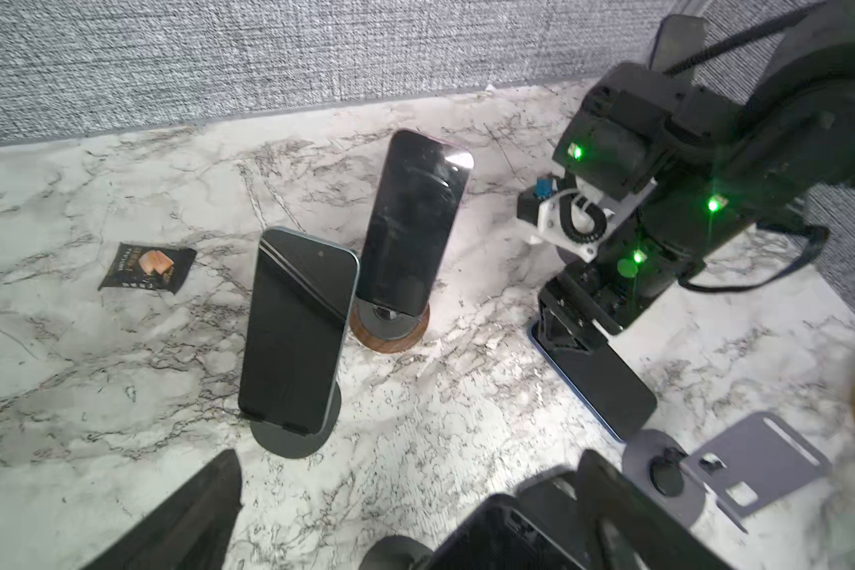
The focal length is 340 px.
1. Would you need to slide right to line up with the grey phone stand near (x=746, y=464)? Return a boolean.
True
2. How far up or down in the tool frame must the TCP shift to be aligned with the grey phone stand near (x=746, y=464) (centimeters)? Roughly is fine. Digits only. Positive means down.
16
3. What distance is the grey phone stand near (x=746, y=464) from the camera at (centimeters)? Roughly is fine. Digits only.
27
